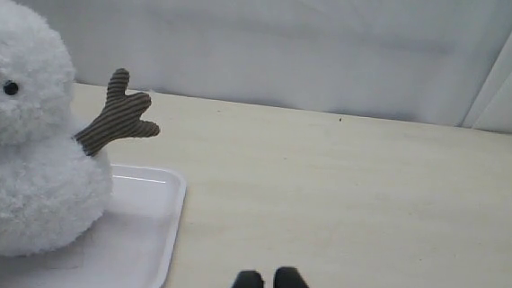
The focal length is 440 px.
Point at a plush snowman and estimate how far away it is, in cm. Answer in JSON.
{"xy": [22, 171], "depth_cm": 31.2}
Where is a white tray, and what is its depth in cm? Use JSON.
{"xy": [139, 265], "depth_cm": 38.4}
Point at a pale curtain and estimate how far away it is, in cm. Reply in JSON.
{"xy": [323, 54], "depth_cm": 65.9}
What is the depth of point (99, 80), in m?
0.69
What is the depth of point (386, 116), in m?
0.72
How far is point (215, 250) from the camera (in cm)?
41.2
